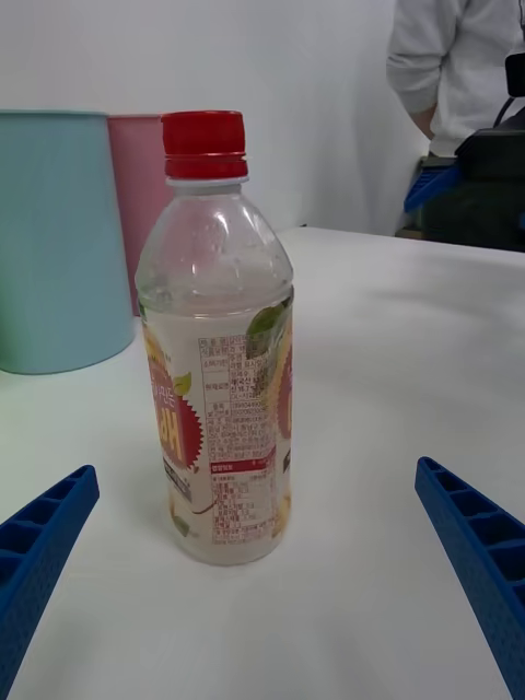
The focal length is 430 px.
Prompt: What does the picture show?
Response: A plastic bottle with a red cap stands on a white table between two blue gripper fingers, with teal and pink containers behind it and a person in the background.

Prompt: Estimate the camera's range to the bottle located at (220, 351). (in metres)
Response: 0.169

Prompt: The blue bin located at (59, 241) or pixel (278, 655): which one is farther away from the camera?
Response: blue bin located at (59, 241)

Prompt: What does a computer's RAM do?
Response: Temporarily holds data in use

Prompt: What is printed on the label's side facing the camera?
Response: It has a block of small Korean text laid out in a table.

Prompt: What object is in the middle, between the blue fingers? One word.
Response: Bottle

